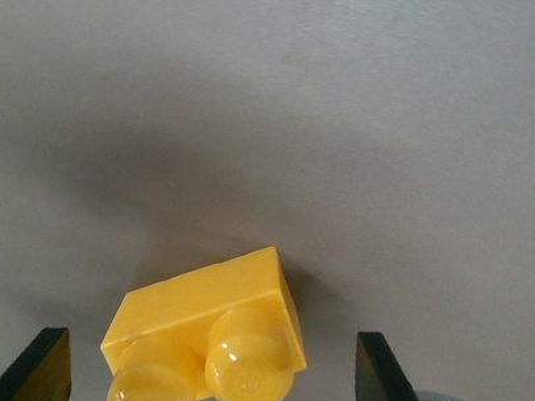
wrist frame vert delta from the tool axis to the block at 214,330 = Up: 1.2 cm.
